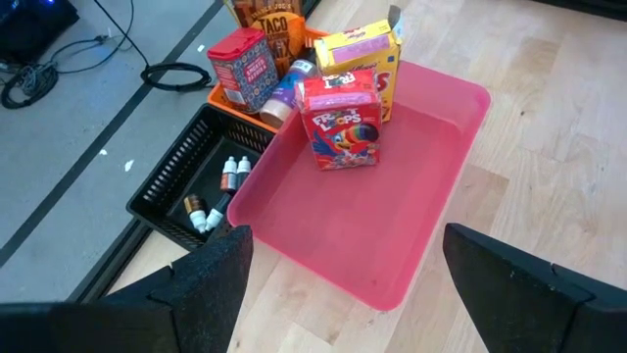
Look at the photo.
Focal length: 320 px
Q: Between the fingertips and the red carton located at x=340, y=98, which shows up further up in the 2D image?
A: The red carton located at x=340, y=98.
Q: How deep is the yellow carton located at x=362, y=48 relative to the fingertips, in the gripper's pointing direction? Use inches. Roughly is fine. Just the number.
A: 9
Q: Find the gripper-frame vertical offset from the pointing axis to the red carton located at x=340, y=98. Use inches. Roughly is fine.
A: 1 up
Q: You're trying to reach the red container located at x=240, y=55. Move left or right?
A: left
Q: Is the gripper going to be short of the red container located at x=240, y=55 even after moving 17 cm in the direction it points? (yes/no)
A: Yes.
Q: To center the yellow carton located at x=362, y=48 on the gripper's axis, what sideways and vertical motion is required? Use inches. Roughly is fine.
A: 1 right, 3 up
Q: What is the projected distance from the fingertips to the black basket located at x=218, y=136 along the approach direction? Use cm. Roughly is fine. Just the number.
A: 32
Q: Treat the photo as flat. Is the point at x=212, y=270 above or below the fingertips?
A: Below.
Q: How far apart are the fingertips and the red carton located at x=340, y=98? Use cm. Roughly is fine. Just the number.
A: 19
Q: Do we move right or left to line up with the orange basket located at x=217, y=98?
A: left
